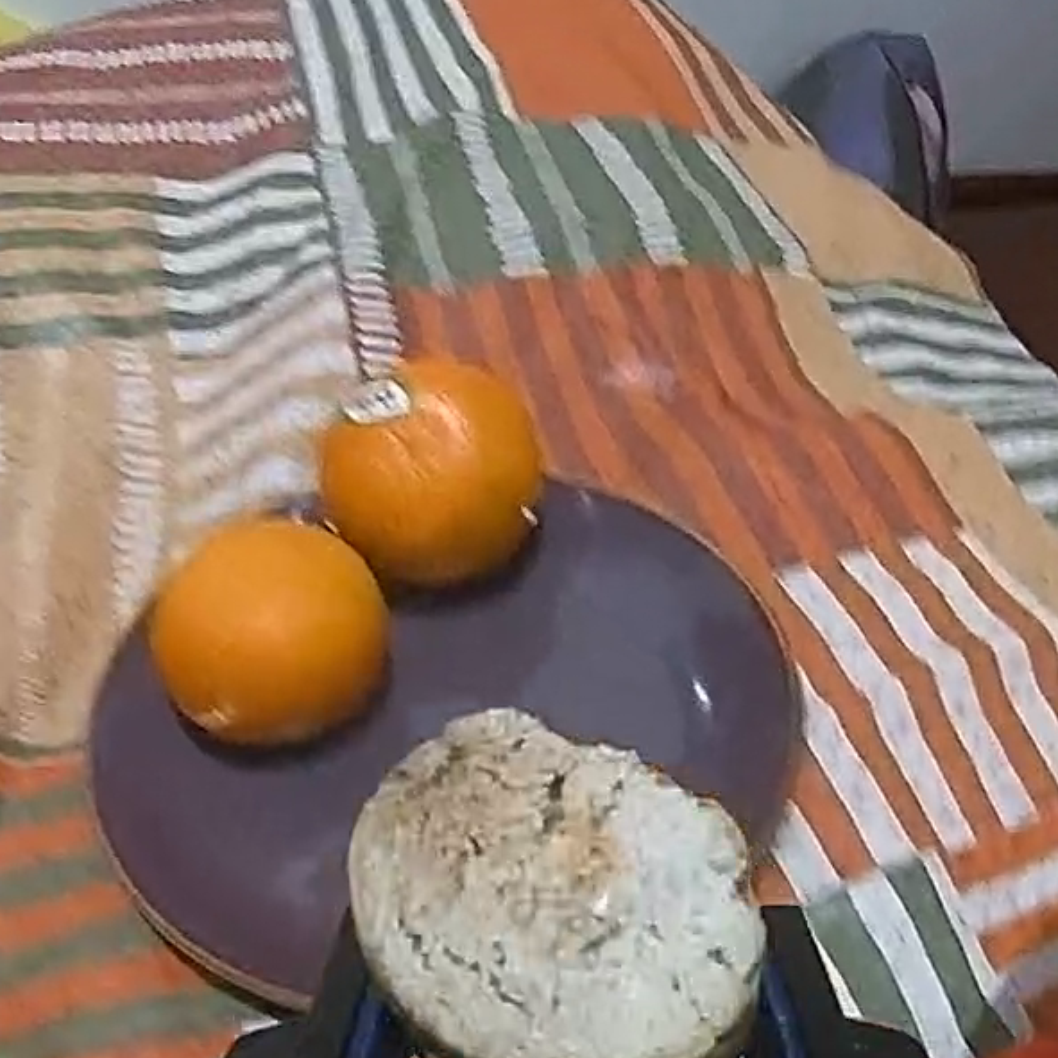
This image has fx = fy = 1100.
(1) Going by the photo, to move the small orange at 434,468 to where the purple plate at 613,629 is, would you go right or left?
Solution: right
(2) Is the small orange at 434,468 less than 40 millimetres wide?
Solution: nope
